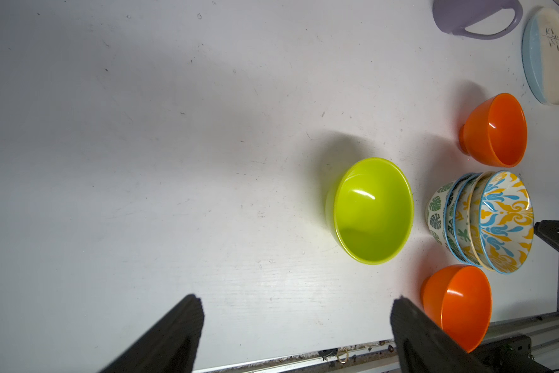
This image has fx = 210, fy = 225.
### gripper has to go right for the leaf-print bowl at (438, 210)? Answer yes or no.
Yes.

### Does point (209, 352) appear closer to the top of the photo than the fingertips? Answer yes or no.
No.

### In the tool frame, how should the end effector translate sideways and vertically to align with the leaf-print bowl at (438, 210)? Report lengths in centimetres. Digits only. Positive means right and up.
[19.6, -7.6]

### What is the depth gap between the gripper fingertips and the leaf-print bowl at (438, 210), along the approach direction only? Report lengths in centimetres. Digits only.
18.9

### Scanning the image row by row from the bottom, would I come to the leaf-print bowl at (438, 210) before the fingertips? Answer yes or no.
No.

